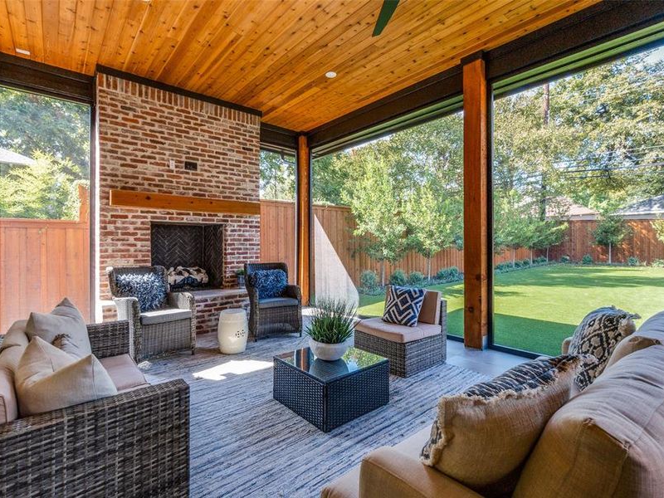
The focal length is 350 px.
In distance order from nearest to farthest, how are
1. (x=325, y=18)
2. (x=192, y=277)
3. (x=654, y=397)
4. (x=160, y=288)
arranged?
1. (x=654, y=397)
2. (x=325, y=18)
3. (x=160, y=288)
4. (x=192, y=277)

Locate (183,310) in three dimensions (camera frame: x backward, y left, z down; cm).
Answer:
(-363, 157, 65)

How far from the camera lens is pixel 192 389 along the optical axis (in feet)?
9.22

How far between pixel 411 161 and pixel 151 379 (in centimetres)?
440

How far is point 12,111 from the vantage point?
143 inches

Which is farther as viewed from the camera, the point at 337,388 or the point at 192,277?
the point at 192,277

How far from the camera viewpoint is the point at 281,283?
4614 mm

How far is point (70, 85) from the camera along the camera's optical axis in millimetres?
3968

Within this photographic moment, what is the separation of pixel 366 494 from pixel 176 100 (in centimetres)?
487

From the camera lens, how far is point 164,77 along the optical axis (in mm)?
4206

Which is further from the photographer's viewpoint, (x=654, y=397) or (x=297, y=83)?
(x=297, y=83)

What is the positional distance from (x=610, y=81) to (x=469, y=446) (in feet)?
12.2

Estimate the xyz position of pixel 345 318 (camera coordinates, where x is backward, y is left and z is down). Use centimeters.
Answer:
(-265, -10, 52)

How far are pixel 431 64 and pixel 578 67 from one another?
1.38 metres

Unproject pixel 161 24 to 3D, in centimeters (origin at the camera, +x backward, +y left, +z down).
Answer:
(-312, 155, -204)

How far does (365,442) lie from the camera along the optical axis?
2124 millimetres

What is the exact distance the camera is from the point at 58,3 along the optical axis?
9.21 feet

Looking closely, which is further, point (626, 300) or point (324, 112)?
point (324, 112)

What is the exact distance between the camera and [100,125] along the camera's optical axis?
156 inches

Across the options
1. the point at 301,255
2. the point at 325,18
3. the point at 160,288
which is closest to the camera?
the point at 325,18

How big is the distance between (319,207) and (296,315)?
2416mm

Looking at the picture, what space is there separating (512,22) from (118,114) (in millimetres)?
4272

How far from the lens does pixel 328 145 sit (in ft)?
19.5
